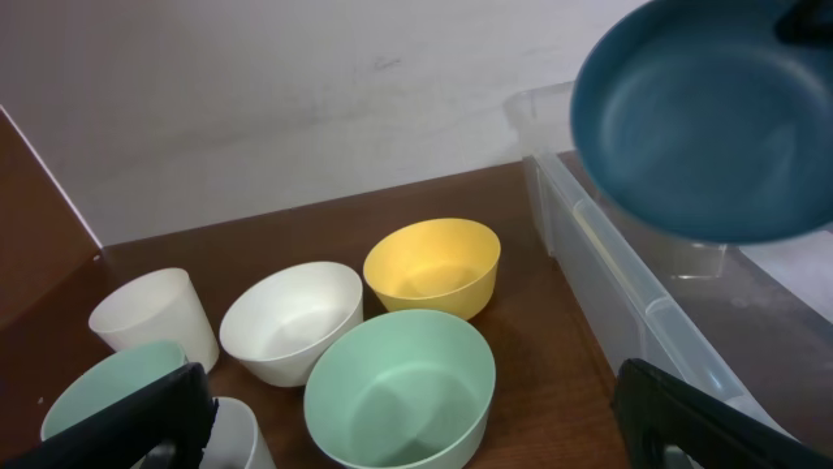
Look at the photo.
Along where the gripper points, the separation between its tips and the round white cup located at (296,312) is 25.0 centimetres.
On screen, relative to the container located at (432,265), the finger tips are lower.
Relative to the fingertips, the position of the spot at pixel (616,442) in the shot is lower.
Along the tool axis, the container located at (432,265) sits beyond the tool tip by 29.9 centimetres.
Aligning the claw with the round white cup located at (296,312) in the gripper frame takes 11.3 centimetres to the left and 16.5 centimetres down.
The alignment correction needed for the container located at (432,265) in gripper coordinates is 1.5 centimetres to the right and 14.2 centimetres down.
